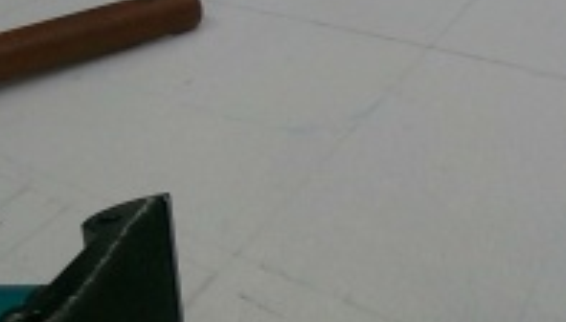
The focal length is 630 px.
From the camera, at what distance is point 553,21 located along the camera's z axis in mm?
250

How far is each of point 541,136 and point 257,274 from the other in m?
0.101

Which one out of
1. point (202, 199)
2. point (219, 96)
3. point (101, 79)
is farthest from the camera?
point (101, 79)

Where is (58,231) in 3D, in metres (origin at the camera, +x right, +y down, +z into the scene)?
(-0.065, 0.021, 0.189)

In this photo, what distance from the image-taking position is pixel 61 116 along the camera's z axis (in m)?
0.240

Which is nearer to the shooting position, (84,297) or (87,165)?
(84,297)

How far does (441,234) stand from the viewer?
0.548 ft

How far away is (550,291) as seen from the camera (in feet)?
0.480

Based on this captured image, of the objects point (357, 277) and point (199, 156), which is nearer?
point (357, 277)

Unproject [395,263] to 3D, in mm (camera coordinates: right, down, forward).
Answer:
(30, 27, 161)

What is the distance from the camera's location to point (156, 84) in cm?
24.9

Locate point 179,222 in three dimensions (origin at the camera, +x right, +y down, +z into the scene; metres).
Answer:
(-0.030, 0.018, 0.185)

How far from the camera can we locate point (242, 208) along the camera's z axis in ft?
0.609

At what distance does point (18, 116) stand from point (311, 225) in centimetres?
13.0

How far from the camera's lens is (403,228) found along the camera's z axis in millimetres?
170

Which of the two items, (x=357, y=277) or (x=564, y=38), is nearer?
(x=357, y=277)

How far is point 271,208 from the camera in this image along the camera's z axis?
184 mm

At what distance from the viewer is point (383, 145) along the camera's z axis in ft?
0.658

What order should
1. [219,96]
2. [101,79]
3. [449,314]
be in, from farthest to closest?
[101,79], [219,96], [449,314]

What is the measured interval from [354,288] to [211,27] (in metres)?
0.162

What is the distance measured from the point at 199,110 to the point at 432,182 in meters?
0.091

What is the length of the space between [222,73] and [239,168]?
61 millimetres

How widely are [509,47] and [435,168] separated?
0.080 m
